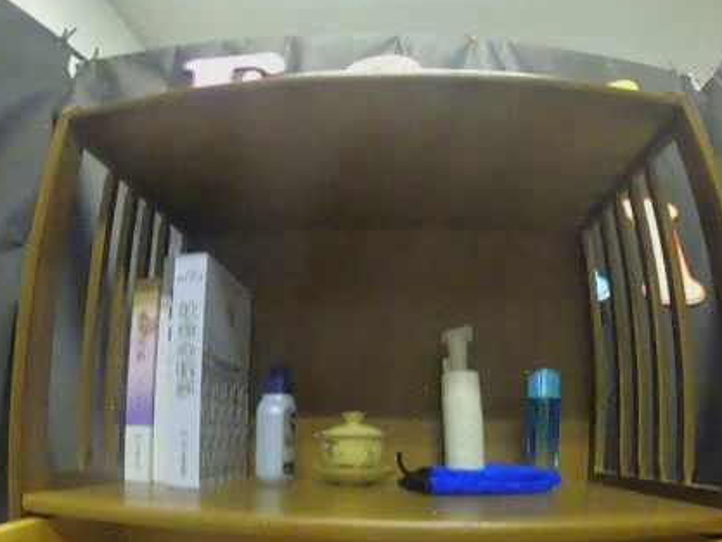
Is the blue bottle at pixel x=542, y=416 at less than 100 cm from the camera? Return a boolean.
true
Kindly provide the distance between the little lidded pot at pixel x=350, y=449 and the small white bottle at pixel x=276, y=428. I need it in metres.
~0.078 m
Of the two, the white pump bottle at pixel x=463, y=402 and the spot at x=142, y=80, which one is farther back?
the spot at x=142, y=80
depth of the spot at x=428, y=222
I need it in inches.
~28.5 in
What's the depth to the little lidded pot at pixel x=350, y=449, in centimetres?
~53.3 cm
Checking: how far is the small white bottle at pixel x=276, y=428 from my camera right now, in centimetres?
~53.0 cm
